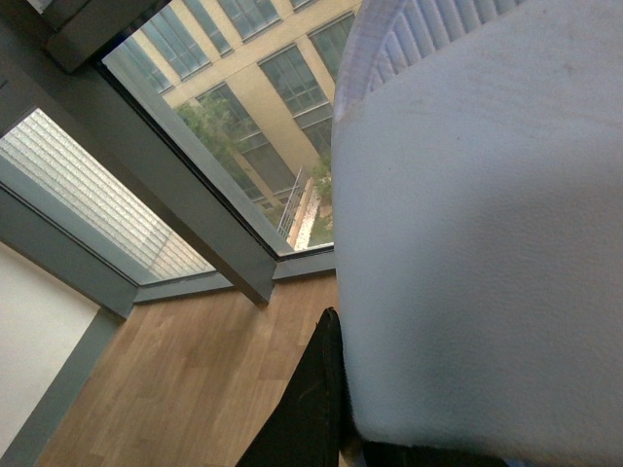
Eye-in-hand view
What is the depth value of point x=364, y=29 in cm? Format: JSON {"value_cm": 8.9}
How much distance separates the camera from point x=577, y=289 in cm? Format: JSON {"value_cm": 6.5}
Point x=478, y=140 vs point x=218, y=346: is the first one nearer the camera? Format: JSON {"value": true}
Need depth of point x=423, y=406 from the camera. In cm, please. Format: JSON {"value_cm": 6.5}
